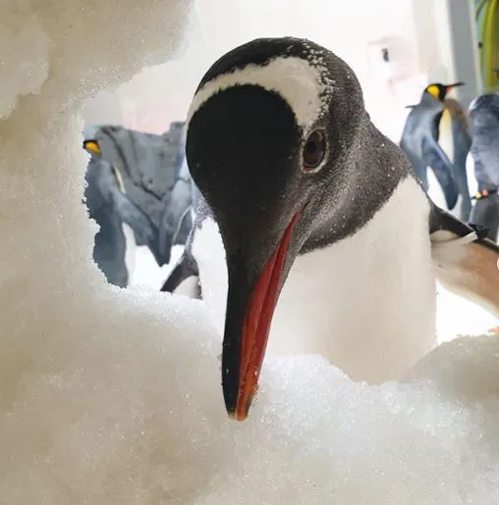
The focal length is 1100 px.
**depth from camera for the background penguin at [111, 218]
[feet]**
15.7

